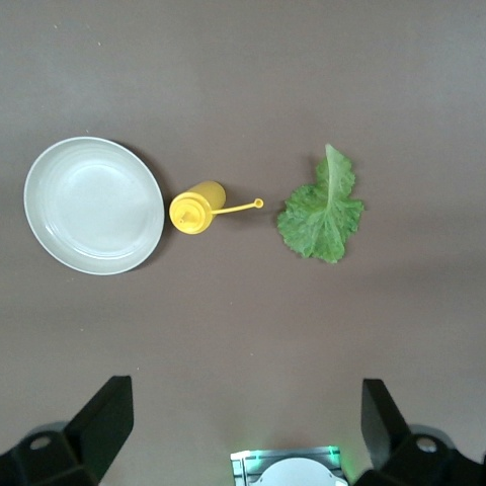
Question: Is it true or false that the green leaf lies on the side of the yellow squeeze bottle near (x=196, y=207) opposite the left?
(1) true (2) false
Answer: (1)

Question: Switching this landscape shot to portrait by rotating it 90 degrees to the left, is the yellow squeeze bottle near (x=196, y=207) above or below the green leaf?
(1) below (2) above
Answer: (1)

